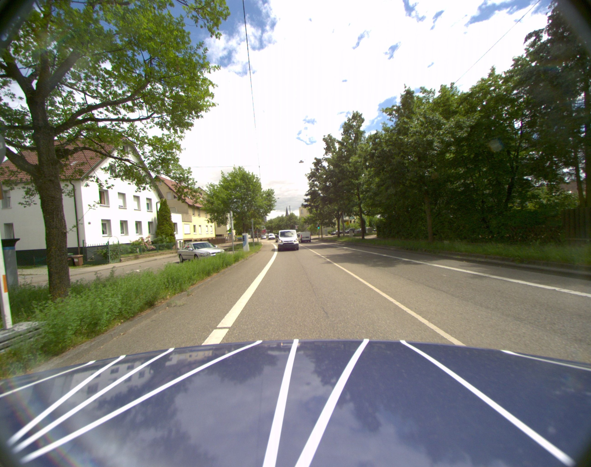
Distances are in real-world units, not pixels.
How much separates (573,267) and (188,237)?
37.4 meters

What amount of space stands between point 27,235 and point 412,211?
116 ft

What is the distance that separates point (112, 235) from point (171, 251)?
5.90 metres

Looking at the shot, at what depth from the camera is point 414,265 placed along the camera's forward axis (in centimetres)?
956

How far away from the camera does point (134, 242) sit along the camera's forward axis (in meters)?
21.9

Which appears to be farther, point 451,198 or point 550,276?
point 451,198

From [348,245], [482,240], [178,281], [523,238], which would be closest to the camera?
[178,281]

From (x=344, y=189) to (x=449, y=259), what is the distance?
14096 millimetres

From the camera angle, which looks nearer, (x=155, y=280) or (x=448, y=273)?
(x=155, y=280)

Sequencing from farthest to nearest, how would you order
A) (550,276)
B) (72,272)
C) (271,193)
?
(271,193) > (72,272) > (550,276)

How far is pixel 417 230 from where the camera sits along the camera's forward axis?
19974 millimetres

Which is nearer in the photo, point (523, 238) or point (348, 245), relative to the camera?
point (523, 238)

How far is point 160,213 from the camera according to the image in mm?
26225

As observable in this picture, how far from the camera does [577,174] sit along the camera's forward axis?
949 cm

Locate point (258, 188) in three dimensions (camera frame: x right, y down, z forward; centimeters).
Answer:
(-498, -621, 2725)

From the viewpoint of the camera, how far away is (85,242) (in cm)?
1806

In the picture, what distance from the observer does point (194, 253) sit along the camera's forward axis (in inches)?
529

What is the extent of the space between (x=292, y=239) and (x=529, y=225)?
1486 centimetres

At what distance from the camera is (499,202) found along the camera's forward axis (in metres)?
11.7

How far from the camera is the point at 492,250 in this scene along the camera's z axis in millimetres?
9118

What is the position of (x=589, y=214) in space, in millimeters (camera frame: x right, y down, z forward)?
(11742, -838, 8324)

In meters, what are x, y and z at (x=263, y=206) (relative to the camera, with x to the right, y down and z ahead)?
(-4.09, -3.68, 25.91)

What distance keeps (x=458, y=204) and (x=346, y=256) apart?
25.1 feet
